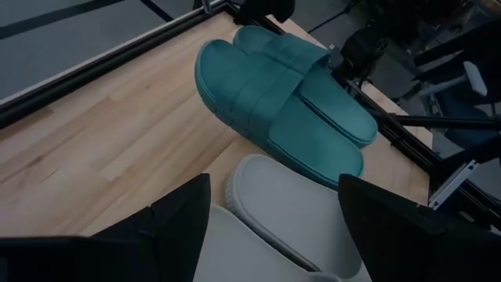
To place the grey slide at pixel (x=287, y=207) at the teal slide at pixel (x=251, y=88), would a person move it down or up in the picture?
Options: down | up
Answer: up
If we drive the gripper forward 9.3 inches, do the fingertips stop short of the point where they'd be even with the grey slide at pixel (x=287, y=207)?
Options: No | Yes
Answer: No
moving the gripper 20 inches forward: do the fingertips end up short of the teal slide at pixel (x=251, y=88)?
Options: No | Yes
Answer: No
Should the robot move its gripper left or right to get away from the teal slide at pixel (x=251, y=88)?
Options: right | left
Answer: right
Which way should the gripper move sideways to line up with the grey slide at pixel (x=287, y=207), left or right?
Options: right | left
Answer: right
